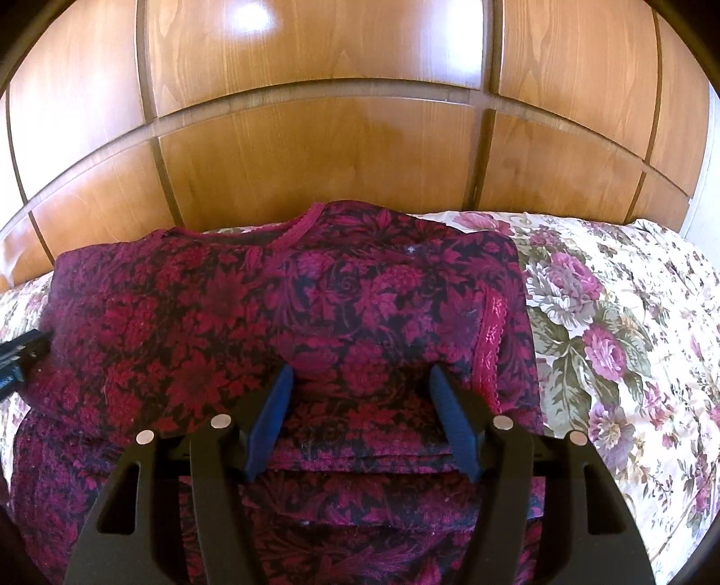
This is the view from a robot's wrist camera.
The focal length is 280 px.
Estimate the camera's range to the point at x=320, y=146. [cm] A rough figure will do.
Estimated at 26cm.

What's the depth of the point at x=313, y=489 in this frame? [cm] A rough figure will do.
The depth is 8cm.

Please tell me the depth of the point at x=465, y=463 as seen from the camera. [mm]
The camera is 67mm from the point at x=465, y=463.

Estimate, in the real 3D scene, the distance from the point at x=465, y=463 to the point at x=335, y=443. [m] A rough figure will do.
That's roughly 0.05m.

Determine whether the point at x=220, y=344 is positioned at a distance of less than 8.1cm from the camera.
no

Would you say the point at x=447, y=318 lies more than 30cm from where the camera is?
no

